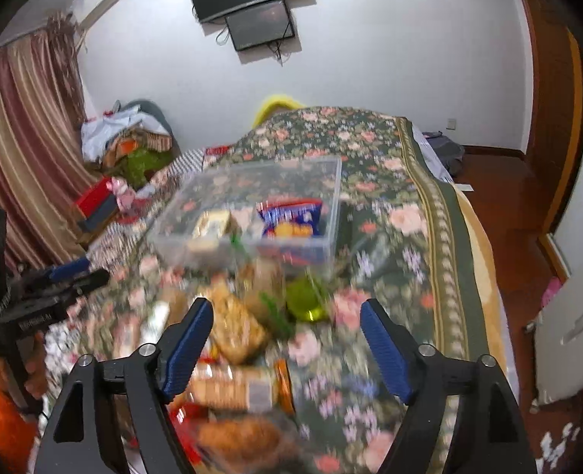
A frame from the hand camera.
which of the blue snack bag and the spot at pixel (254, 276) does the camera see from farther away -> blue snack bag
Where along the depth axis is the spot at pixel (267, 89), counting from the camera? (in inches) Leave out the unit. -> 54.3
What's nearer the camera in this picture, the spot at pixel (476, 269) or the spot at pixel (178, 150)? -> spot at pixel (476, 269)
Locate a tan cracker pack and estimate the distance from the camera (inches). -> (212, 224), 12.9 in
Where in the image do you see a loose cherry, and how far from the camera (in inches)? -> Can't see any loose cherry
